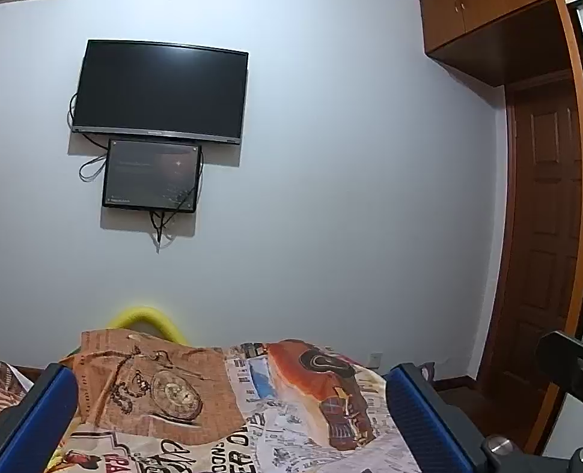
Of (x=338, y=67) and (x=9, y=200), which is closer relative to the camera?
(x=9, y=200)

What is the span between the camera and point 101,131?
133.7 cm

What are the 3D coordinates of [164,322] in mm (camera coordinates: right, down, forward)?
(-550, 376, 1513)

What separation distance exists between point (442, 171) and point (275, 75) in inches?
42.34

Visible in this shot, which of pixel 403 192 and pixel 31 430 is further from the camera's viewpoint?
pixel 403 192

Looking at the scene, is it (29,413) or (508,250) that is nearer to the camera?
(29,413)

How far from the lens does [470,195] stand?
209.0 cm

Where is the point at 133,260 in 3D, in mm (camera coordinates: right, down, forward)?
(-675, 100, 1484)

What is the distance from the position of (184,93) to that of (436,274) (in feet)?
5.350

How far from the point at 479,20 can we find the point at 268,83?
1150 mm

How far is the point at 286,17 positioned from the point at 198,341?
165.8 cm

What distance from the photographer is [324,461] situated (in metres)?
0.497

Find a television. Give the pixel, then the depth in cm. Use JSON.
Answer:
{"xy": [160, 89], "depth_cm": 140.7}

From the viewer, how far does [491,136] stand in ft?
7.035

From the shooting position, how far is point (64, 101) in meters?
1.328

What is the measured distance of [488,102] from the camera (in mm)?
2134

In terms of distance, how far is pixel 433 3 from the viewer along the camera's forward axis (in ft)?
5.832

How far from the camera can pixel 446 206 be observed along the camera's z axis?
2024 millimetres
